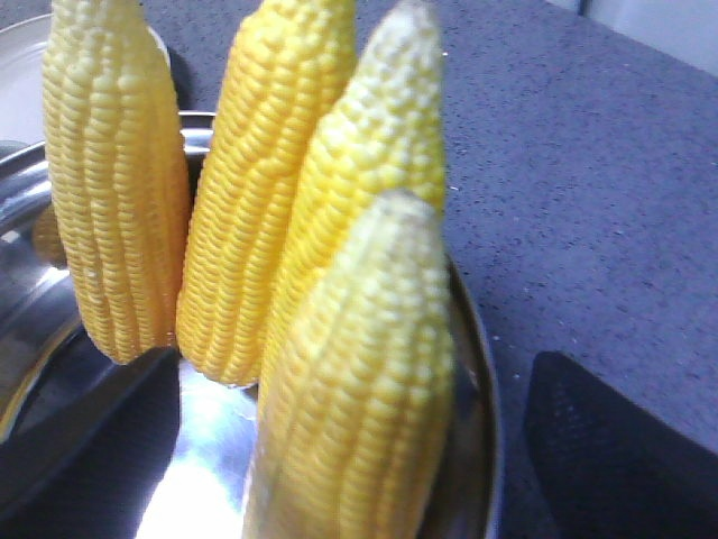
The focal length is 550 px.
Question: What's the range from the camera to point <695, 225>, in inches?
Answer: 14

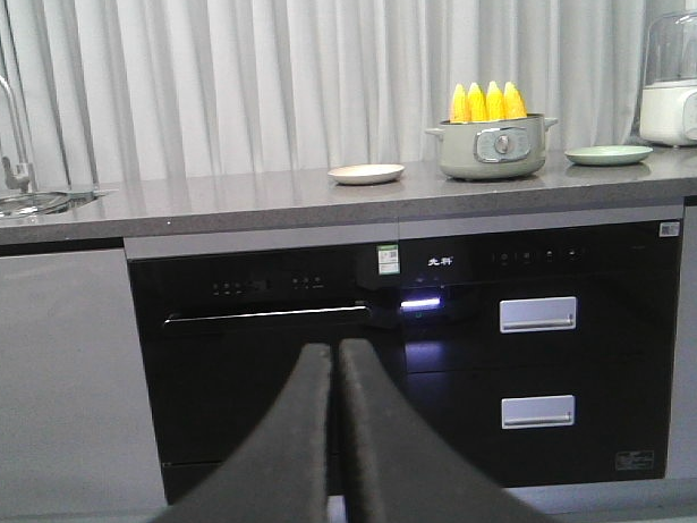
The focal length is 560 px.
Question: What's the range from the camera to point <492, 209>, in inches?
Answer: 46

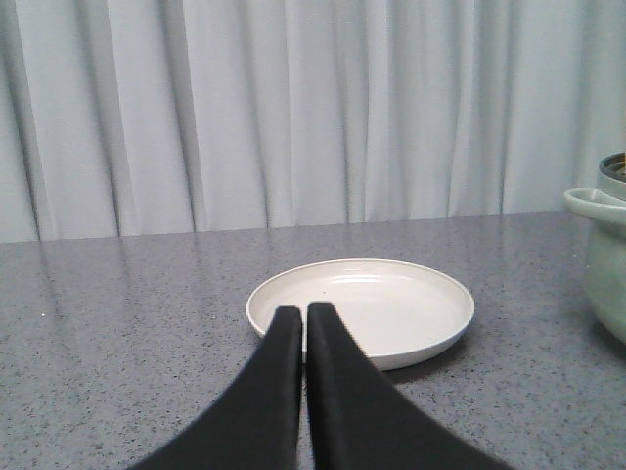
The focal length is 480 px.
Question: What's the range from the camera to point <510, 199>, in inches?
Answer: 30

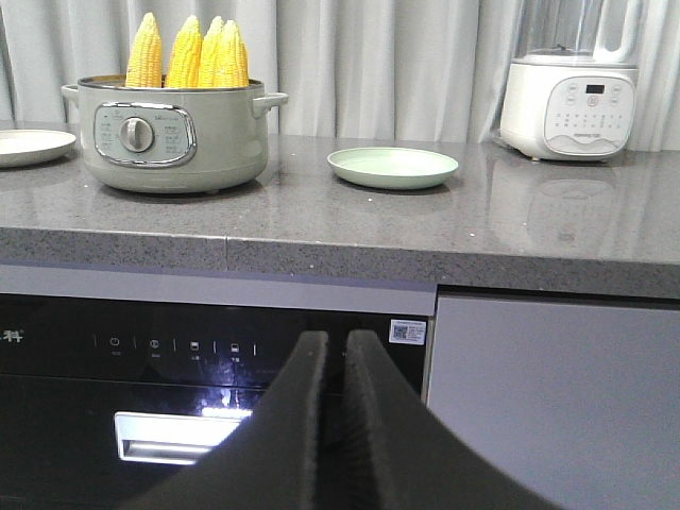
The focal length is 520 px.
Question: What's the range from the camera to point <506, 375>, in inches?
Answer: 23

